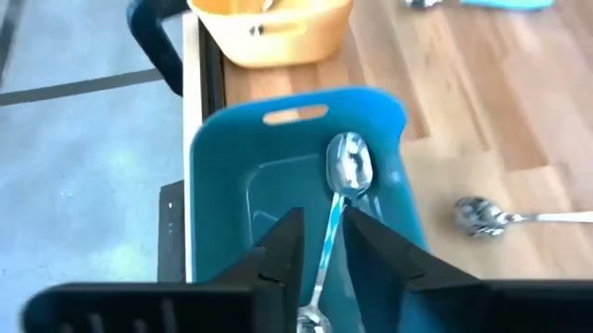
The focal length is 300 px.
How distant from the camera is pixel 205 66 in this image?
304 mm

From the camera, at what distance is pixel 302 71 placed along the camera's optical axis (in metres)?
0.305

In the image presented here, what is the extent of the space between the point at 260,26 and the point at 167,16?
0.438 feet

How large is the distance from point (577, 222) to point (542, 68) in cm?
14.9

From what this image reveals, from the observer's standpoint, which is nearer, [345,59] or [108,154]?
[345,59]

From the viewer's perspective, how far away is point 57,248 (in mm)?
1128

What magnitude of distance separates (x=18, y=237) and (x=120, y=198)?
16.75 inches

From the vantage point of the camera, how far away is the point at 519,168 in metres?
0.256

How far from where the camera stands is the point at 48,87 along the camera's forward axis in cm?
139.8

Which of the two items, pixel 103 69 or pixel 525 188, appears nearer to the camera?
pixel 525 188

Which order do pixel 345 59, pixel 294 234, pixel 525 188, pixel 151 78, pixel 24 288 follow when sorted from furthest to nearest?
pixel 151 78 → pixel 24 288 → pixel 345 59 → pixel 525 188 → pixel 294 234

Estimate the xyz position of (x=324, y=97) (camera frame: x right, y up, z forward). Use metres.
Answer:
(0.018, 0.049, 0.206)

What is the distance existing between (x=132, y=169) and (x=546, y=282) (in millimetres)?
1372

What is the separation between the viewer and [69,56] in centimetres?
145.8

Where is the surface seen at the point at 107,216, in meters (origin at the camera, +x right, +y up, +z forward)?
(-0.741, -0.184, 1.153)

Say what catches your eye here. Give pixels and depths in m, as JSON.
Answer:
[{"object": "spoon", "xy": [335, 198], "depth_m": 0.249}]

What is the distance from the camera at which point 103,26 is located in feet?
4.951

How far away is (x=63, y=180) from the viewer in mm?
1225
